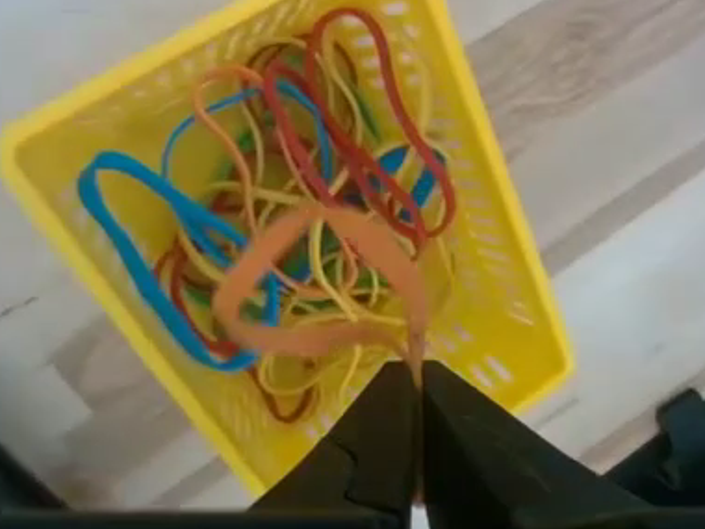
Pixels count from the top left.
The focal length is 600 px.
Prompt: Is the spot at (589,375) more remote from the camera than the spot at (281,355)?
Response: yes

Prompt: Report the depth value at the spot at (548,307).
Response: 19.4 cm

Prompt: is the spot at (639,203) behind the spot at (93,227) depth-wise
Response: yes

Prompt: Range to the spot at (182,307)?
Response: 18.5 cm

